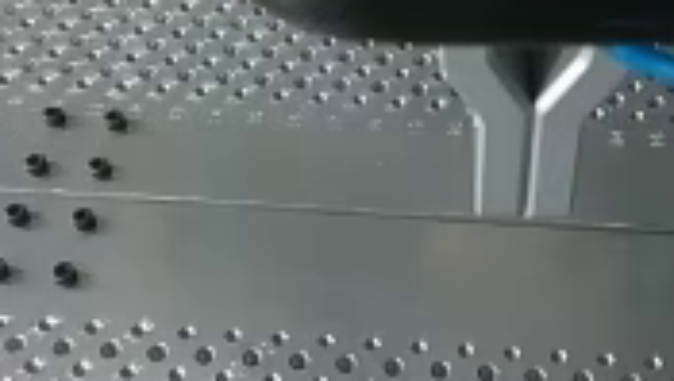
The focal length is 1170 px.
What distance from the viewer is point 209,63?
0.611 metres

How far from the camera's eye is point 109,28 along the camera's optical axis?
24.76 inches

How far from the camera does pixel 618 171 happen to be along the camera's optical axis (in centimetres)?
55.4

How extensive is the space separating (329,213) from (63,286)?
0.398 feet

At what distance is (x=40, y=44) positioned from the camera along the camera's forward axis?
62.4 centimetres

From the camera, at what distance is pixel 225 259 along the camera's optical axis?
535 millimetres

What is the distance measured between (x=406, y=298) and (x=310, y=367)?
0.053 metres

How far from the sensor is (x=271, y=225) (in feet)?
1.785

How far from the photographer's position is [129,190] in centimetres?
56.1

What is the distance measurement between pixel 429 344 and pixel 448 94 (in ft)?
0.479

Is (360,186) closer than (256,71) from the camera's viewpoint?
Yes

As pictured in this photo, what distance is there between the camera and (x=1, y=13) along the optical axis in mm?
639

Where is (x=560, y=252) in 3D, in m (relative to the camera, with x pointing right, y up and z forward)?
(0.101, -0.028, 0.527)

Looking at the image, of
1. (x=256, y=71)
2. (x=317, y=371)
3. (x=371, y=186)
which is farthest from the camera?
(x=256, y=71)

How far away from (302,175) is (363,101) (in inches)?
2.17

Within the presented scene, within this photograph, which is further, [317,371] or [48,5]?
[48,5]

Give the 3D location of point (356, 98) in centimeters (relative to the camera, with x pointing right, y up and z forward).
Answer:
(1.0, 4.7, 59.1)

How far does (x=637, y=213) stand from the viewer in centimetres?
53.8

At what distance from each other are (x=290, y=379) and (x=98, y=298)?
0.095m

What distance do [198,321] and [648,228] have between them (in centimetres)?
20.8

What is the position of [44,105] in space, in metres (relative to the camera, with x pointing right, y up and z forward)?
(-0.145, 0.043, 0.597)

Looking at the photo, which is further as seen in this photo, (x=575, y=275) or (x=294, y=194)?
(x=294, y=194)

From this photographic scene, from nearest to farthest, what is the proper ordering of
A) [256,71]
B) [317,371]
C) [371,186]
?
[317,371], [371,186], [256,71]
